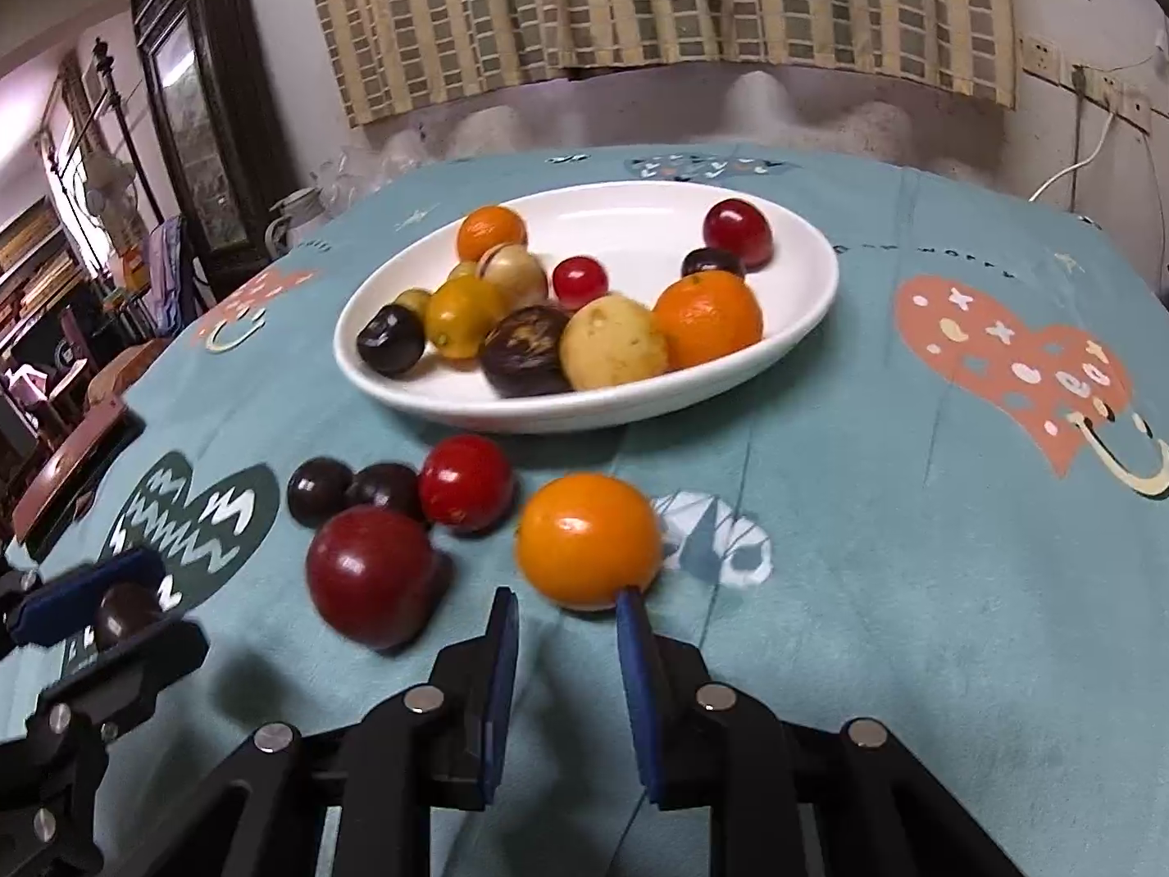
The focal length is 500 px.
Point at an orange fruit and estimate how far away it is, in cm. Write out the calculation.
Pixel: (588, 541)
Endpoints: (522, 573), (652, 509)
Size in pixels = √((652 − 522)² + (573 − 509)²) = 145 px
Actual size ≈ 3.8 cm
Depth = focal length × actual size ÷ size in pixels = 500 × 3.8 ÷ 145 = 13.1 cm
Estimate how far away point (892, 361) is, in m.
0.186
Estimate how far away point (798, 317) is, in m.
0.178
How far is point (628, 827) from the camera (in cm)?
9.8
